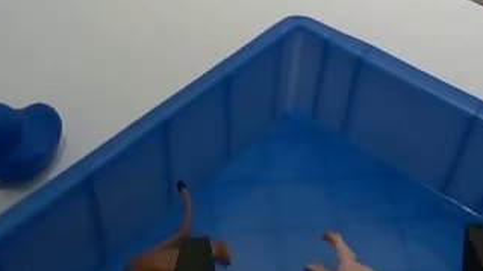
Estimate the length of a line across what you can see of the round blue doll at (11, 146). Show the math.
Actual size ≈ 4.5 cm
Edge pixels: (11, 106), (11, 185)
Size in the image = 185 - 106 = 79 px
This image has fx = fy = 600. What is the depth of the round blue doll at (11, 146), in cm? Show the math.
Depth = focal length · actual size / size in the image = 600 · 4.5 / 79 = 34.2 cm
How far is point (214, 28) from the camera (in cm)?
46.3
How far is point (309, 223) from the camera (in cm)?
33.5
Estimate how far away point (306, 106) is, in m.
0.389
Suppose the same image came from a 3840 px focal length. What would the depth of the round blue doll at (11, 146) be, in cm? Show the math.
Depth = focal length · actual size / size in the image = 3840 · 4.5 / 79 = 218.7 cm
